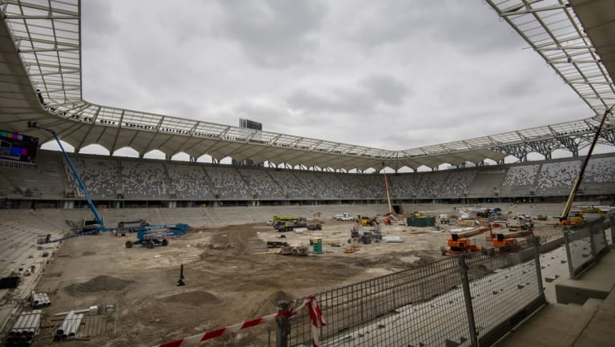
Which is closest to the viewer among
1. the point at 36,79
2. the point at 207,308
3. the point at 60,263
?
the point at 207,308

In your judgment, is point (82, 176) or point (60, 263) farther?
point (82, 176)

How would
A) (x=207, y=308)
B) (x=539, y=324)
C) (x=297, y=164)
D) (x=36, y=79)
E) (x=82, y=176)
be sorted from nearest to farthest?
(x=539, y=324) < (x=207, y=308) < (x=36, y=79) < (x=82, y=176) < (x=297, y=164)

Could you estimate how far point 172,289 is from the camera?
35.1 ft

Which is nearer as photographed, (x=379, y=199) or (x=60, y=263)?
(x=60, y=263)

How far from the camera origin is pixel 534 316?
4.82m

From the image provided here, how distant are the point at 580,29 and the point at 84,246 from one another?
1363 inches

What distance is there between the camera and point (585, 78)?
63.9ft

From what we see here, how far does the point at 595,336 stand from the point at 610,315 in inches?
30.7

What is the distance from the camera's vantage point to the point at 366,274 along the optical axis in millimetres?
12391

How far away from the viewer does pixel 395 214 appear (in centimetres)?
5466

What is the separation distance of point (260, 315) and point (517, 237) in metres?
20.7

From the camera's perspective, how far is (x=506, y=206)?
49.2 m

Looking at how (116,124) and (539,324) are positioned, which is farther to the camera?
(116,124)

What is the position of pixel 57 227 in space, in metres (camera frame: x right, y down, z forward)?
(-26.22, 5.62, 28.08)

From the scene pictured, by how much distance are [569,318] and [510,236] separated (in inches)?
718

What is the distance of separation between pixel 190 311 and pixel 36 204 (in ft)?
116

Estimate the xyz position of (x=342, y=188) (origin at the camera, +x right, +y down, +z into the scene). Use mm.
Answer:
(8113, 3544, 62406)

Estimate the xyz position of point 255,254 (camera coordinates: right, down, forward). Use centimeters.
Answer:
(-353, 544, 1803)

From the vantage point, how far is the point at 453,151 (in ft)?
161

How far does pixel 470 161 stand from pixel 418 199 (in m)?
14.0

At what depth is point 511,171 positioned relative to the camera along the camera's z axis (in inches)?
2142

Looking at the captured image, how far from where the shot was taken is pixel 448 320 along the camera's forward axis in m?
4.72
